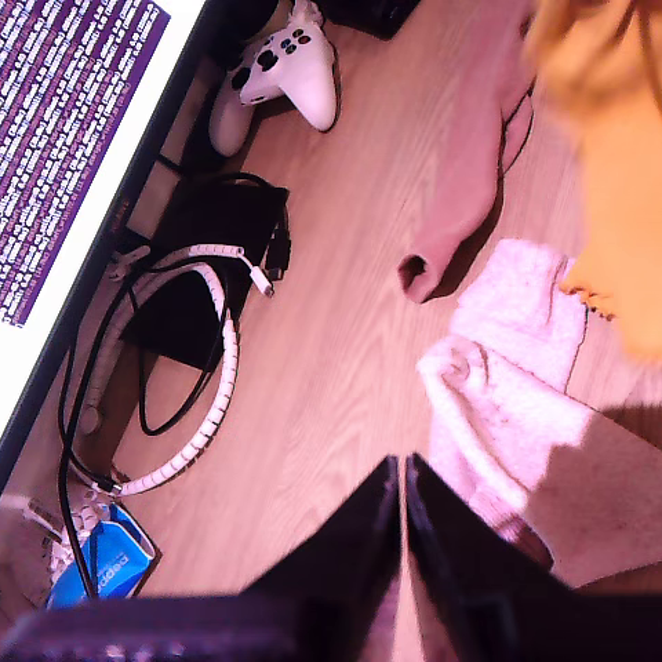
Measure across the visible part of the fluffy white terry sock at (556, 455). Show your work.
Physical span ≈ 17.8 cm
Edge pixels: (459, 301), (629, 569)
Span in pixels = √((629 − 459)² + (569 − 301)²) = 317 px
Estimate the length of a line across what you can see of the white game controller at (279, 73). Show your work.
Physical span ≈ 11.9 cm
Edge pixels: (221, 88), (336, 59)
Span in pixels = √((336 − 221)² + (88 − 59)²) = 119 px
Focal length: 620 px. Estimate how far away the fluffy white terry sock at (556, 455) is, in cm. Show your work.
Depth = focal length × physical span ÷ span in pixels = 620 × 17.8 ÷ 317 = 34.8 cm
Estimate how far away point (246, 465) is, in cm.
48.5
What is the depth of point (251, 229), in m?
0.571
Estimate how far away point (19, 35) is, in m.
0.428
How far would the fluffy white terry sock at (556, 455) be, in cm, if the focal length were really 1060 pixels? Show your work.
Depth = focal length × physical span ÷ span in pixels = 1060 × 17.8 ÷ 317 = 59.5 cm
